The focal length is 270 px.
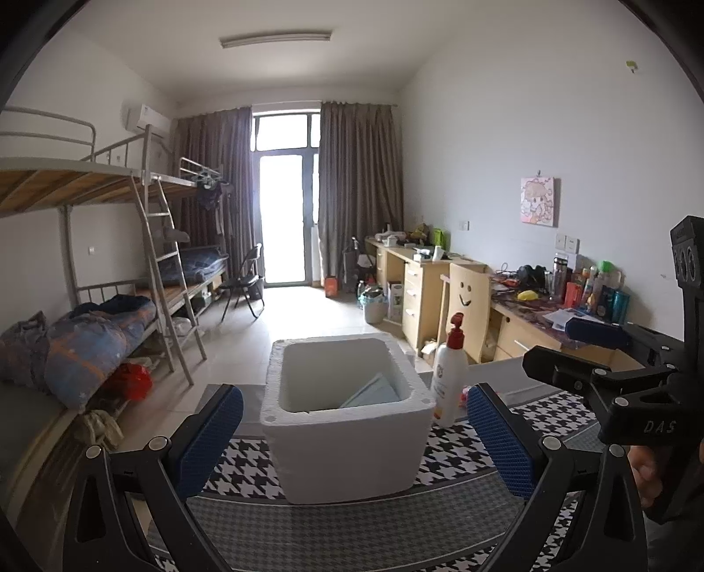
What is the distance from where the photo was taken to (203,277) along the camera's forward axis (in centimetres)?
248.7

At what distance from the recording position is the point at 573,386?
0.094 metres

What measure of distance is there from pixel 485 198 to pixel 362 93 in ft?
8.441

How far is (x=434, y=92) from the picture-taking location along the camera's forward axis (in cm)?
209.1

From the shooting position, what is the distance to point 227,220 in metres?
3.045

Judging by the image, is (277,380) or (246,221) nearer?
(277,380)

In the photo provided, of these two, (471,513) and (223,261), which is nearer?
(471,513)

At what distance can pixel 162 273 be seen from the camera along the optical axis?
2.368 m

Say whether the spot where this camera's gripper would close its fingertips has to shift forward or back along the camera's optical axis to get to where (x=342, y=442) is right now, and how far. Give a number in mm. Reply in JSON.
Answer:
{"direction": "forward", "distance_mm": 101}

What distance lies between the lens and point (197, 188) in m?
2.165

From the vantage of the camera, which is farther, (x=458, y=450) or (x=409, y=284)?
(x=409, y=284)

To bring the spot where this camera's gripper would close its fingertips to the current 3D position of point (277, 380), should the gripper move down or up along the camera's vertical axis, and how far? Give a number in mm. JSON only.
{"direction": "down", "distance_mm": 44}

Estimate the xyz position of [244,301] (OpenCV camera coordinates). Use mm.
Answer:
(-1342, -64, 3158)

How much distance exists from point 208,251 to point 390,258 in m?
2.288

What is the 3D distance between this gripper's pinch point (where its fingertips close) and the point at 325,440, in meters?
0.132

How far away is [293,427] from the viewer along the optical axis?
8.46 inches

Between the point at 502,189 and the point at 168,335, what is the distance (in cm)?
255.1

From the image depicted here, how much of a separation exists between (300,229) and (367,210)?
0.947 meters

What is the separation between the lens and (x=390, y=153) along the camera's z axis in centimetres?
325.5

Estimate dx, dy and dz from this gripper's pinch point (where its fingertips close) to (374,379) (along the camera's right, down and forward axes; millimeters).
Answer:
(26, 54, 192)

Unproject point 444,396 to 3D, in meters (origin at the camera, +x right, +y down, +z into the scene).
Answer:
(0.139, 0.137, 0.383)

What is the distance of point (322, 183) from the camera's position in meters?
3.266

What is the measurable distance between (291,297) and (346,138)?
223.7 centimetres

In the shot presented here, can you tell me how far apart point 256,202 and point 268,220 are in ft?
1.029

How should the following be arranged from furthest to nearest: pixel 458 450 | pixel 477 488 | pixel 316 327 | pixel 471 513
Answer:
pixel 316 327
pixel 458 450
pixel 477 488
pixel 471 513

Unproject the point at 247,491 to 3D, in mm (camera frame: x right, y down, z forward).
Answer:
(-140, 243, 276)

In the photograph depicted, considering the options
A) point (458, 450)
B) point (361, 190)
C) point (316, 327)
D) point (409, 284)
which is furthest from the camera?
point (361, 190)
